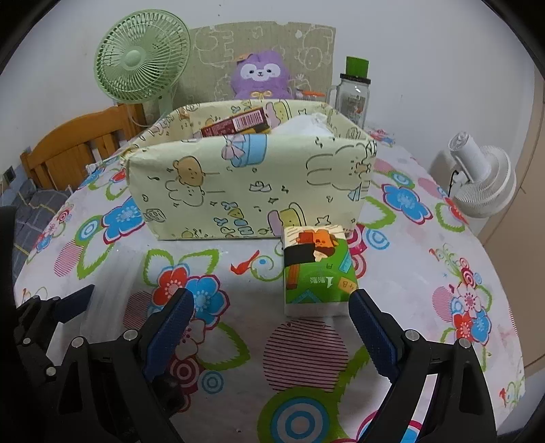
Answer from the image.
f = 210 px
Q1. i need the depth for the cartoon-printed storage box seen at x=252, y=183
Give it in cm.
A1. 14.4 centimetres

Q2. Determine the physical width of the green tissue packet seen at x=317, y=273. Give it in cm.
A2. 5.2 centimetres

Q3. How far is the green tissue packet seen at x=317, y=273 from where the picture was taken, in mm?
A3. 141 millimetres

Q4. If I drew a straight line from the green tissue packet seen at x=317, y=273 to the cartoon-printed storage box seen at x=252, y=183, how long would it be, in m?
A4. 0.077 metres

